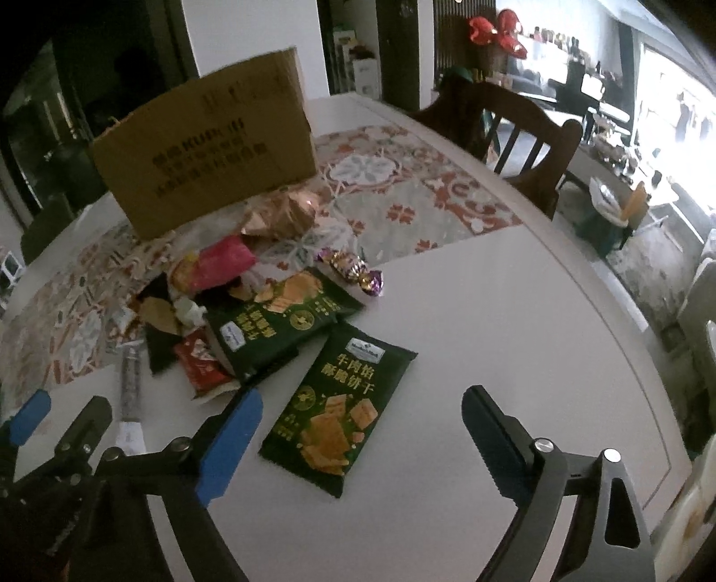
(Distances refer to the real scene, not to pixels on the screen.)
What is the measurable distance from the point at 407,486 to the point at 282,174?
29.6 centimetres

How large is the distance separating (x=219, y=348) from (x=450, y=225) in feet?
0.658

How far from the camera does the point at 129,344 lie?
178 mm

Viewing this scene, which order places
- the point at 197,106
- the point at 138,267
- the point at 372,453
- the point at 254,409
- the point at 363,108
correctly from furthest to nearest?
the point at 363,108 → the point at 138,267 → the point at 197,106 → the point at 372,453 → the point at 254,409

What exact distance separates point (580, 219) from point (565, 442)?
6.165 feet

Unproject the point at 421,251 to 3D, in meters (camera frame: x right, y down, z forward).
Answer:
(0.045, -0.043, 0.205)

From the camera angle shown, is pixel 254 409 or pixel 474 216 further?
pixel 474 216

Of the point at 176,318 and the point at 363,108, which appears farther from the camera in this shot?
the point at 363,108

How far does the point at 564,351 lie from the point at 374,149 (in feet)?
1.013

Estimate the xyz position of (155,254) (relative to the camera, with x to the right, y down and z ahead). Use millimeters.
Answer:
(-232, -60, 241)

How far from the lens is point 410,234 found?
21.6 cm

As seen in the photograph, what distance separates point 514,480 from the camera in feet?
0.197

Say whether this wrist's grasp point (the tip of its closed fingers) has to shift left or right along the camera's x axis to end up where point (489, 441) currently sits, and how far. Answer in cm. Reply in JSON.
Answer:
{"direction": "right", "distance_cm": 4.2}

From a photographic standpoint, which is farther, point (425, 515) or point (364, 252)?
point (364, 252)

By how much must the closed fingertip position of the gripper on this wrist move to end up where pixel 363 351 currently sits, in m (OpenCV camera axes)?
(-0.001, -0.013, 0.020)

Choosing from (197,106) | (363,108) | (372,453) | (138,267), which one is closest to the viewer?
(372,453)

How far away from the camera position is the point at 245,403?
0.094 m

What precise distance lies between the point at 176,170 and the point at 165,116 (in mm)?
64

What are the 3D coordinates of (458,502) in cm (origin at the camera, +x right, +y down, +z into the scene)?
(4.9, 10.0, 11.1)

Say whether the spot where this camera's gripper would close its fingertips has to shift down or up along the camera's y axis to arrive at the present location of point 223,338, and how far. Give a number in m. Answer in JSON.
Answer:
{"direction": "up", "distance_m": 0.019}

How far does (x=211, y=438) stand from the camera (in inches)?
2.76

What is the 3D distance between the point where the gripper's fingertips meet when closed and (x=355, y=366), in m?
0.017

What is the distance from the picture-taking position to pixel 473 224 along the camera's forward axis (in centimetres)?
22.0

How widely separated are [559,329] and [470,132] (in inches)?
20.72

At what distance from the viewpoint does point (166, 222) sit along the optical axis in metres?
0.250

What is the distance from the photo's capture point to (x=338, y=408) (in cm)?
13.3

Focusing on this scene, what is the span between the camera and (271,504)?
0.115m
